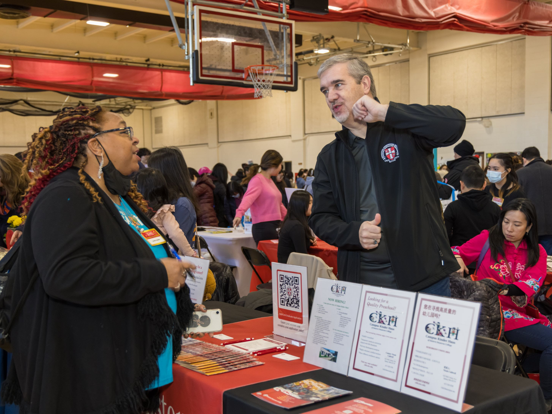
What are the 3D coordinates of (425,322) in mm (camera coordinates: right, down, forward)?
(352, 272, 1279)

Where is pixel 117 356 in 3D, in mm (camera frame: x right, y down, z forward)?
(-402, 381, 1394)

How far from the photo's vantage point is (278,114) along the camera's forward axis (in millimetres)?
16735

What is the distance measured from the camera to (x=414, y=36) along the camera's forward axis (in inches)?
492

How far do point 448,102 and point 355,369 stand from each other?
1170 cm

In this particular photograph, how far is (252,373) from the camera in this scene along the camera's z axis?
158 cm

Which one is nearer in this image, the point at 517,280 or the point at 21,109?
the point at 517,280

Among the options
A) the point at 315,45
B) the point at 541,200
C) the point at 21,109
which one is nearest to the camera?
the point at 541,200

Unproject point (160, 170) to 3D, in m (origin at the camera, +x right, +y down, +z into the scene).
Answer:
(-0.68, -0.22, 3.21)

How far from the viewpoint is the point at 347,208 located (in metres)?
1.75

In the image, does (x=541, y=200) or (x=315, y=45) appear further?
(x=315, y=45)

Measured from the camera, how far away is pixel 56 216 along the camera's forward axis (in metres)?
1.31

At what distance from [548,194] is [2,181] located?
14.7 feet

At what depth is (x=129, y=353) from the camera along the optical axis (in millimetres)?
1406

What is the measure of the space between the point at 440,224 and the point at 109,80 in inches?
385

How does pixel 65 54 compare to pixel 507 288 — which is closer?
pixel 507 288

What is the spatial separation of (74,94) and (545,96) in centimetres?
995

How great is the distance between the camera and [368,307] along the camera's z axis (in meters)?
1.42

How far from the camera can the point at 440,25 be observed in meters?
6.53

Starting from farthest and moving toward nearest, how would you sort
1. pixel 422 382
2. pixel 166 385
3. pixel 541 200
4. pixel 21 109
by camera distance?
pixel 21 109 → pixel 541 200 → pixel 166 385 → pixel 422 382

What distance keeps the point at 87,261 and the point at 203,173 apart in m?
5.90

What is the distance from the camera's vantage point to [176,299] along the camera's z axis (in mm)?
1596

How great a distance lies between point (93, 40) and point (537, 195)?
34.4 ft
